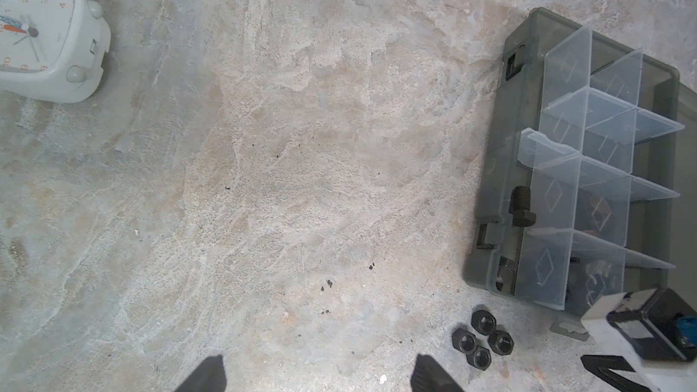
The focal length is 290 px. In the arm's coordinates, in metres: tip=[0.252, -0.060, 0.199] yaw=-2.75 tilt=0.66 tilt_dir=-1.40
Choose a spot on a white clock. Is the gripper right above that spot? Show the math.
White clock: at (35, 37)
Where the gripper would land: (282, 296)
Offset right in the image ≈ -0.211 m
Offset up in the image ≈ 0.204 m
Image right, in the arm's axes = (cos(yaw), sin(yaw)) = (cos(-2.75), sin(-2.75)) = (-0.924, -0.382)
Image up, in the arm's axes = (-sin(yaw), cos(yaw)) = (0.382, -0.924)
Move = offset right · image right + offset up · image up = -0.211 · (-0.924, -0.382) + 0.204 · (0.382, -0.924) = (0.273, -0.108) m
Target = tip + move = (0.252, -0.060) + (0.273, -0.108) = (0.525, -0.168) m
Distance to move = √(0.273² + (-0.108)²) = 0.294 m
Lined up (within 0.02 m)? 0.294 ≥ 0.02, so no
